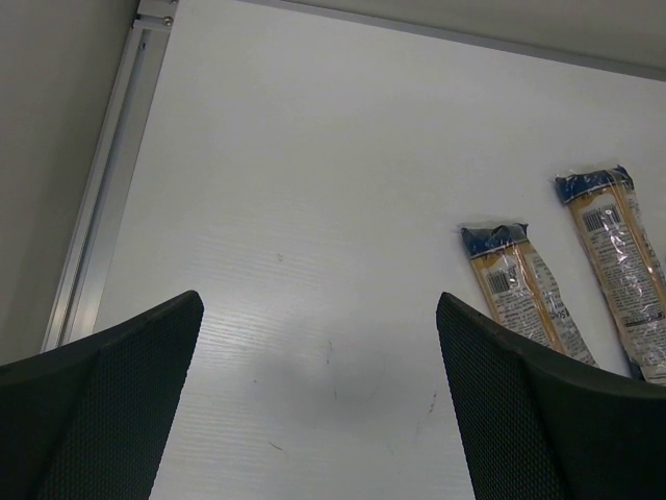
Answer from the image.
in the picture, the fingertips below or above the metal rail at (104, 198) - below
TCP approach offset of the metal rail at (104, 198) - 21 cm
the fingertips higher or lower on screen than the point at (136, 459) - higher
